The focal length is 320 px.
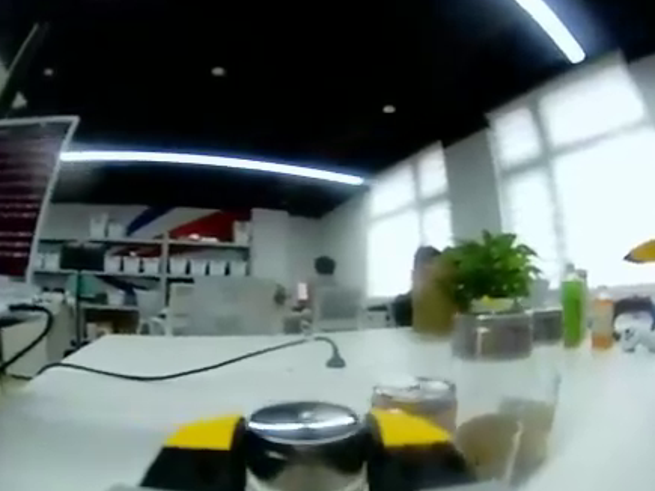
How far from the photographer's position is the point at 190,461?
2.73 inches

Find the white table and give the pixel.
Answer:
(119, 402)

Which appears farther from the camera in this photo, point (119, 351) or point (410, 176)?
point (410, 176)

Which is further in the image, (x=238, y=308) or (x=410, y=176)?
(x=410, y=176)

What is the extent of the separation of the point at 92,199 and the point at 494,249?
5.50 meters

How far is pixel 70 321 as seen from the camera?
113.21 inches

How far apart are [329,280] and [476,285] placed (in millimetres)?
2209

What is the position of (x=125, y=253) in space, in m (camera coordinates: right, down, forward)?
(-3.205, 0.063, 4.288)

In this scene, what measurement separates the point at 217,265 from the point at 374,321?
112.65 inches

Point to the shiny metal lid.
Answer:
(303,425)

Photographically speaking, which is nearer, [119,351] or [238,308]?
[119,351]

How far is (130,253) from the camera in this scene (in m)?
4.32

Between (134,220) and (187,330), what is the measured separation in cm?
405.0

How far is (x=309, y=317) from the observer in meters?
2.92

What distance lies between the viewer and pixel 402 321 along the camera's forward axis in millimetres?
1858

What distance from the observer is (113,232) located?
420.2 centimetres

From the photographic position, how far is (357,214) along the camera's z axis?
5.01 meters

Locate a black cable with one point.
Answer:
(196, 369)

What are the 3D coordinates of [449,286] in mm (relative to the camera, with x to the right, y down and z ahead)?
(419, 134, 1017)

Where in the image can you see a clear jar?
[514,430]

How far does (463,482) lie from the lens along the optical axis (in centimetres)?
5.9
